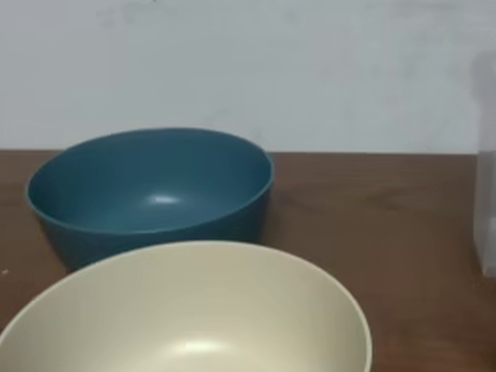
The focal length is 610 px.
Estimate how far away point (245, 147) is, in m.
0.449
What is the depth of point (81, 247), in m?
0.355
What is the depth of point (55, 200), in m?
0.422
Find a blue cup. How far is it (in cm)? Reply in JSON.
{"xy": [162, 185], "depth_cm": 48.2}
